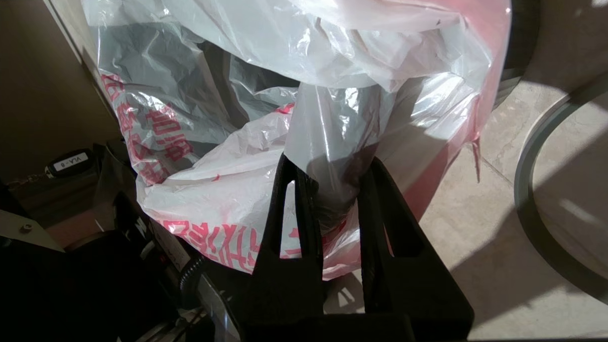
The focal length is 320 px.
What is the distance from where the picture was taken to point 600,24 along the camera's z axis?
0.263 meters

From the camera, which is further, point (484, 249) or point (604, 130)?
point (484, 249)

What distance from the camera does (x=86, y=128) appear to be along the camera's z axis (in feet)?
3.786

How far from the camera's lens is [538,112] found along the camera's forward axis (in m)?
0.319

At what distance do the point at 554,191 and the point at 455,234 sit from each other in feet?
0.438

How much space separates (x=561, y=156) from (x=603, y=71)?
0.086 meters

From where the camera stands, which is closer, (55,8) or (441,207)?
(441,207)

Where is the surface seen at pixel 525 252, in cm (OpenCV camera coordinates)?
(26.5, 9.7, 38.3)

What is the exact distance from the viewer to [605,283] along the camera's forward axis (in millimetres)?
334

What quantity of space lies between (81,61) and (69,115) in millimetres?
210

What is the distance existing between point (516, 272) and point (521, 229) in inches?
2.54

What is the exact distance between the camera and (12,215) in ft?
1.378

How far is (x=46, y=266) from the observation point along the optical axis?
414mm

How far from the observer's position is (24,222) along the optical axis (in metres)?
0.421

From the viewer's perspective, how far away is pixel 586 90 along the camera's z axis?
28.6 cm

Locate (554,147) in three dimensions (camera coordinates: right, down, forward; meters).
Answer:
(0.252, -0.024, 0.322)

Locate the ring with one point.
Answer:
(528, 190)

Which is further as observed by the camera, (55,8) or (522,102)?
(55,8)
